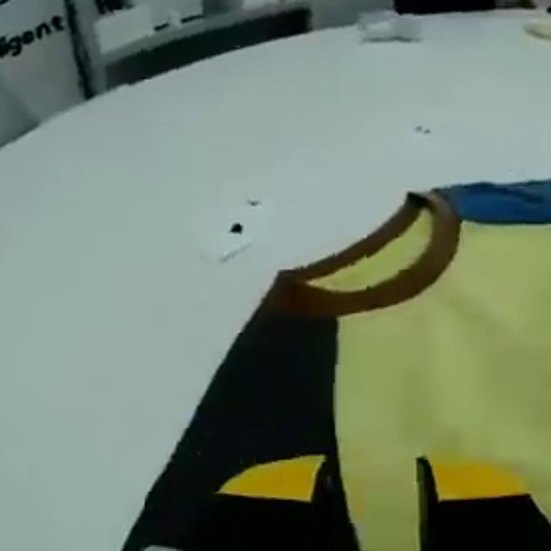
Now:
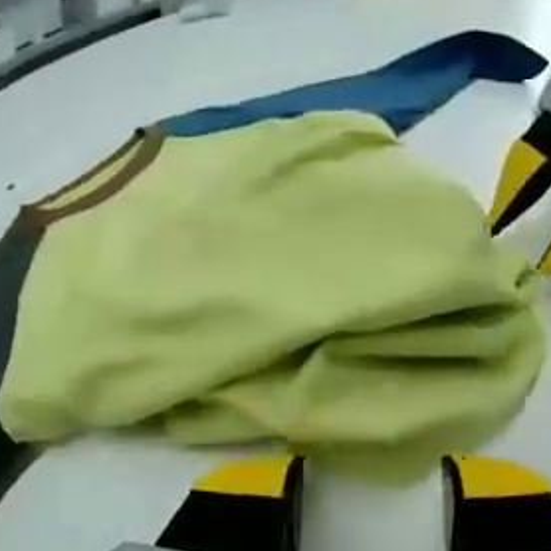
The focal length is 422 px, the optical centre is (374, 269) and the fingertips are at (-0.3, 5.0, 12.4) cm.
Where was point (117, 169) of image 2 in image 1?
[414, 253]
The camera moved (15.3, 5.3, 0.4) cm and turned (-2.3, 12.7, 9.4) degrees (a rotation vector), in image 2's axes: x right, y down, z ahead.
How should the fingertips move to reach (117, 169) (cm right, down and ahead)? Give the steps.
Same point in image 1: (414, 253)
Lens distortion: too large to triangulate
Depth ≈ 26.7 cm
Right of the camera ≈ -19.2 cm
Down from the camera ≈ -7.5 cm
Offset = (right, down, depth) - fingertips = (-19.2, -7.5, 26.7) - (-0.3, 5.0, 12.4) = (-18.9, -12.5, 14.3) cm
Would the fingertips close on that exact spot? no
